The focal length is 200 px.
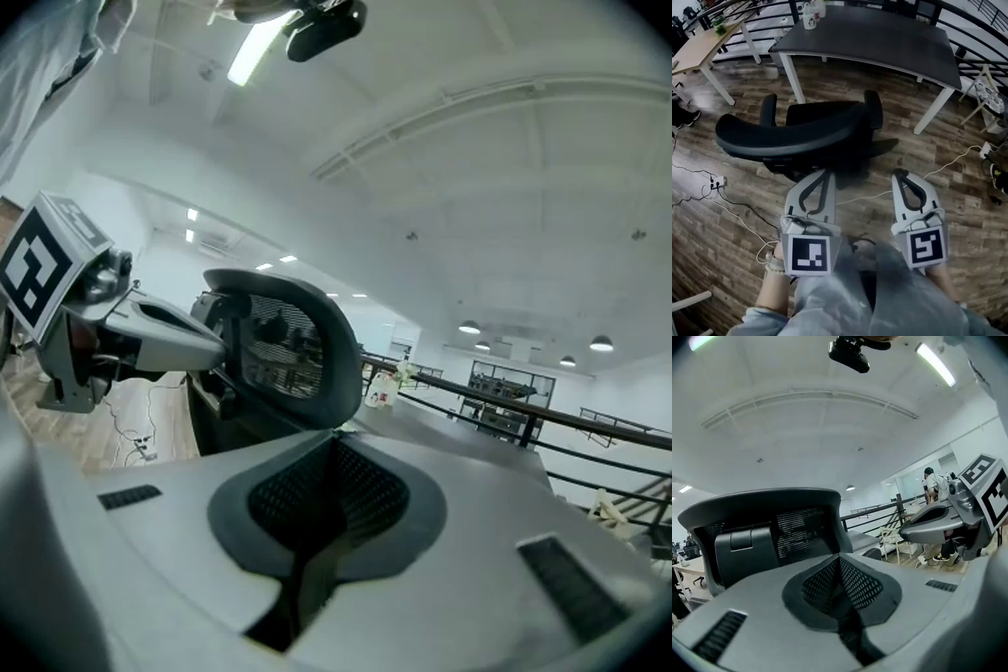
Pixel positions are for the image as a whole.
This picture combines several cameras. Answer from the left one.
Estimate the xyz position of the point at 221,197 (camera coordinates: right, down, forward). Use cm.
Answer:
(-137.2, -165.6, 187.0)

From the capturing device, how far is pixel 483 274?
316.4cm

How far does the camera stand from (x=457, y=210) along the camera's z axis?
2236mm

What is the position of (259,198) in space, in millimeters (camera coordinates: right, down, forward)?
(-974, -1745, 2115)

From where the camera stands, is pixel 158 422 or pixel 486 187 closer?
pixel 158 422

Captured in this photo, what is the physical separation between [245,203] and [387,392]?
8.593 feet

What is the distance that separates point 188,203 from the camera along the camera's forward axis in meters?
1.731

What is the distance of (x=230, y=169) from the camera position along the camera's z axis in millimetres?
1797

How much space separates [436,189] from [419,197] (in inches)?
10.69

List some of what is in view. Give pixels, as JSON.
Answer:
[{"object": "backrest", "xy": [293, 356]}]

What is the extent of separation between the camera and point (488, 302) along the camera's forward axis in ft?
12.619

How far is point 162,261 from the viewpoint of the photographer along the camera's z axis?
13.898 ft

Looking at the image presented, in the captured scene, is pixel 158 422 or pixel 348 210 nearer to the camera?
pixel 158 422

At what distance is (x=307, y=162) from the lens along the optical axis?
2104 mm

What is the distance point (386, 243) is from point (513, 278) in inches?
96.38

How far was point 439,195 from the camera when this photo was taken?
212.5 cm

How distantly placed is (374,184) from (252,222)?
1.726m

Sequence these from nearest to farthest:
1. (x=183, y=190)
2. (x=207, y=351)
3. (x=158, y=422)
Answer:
(x=207, y=351)
(x=158, y=422)
(x=183, y=190)
